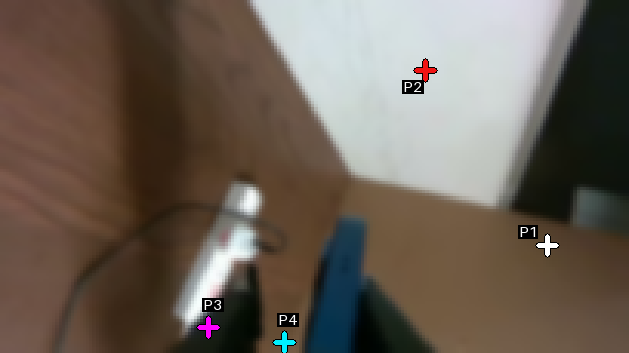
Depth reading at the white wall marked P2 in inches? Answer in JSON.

{"result_in": 18.8}

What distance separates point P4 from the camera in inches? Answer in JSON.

{"result_in": 33.2}

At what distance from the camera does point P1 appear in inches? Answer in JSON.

{"result_in": 28.5}

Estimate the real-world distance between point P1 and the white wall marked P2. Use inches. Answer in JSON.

{"result_in": 19.2}

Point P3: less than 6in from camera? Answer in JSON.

{"result": true}

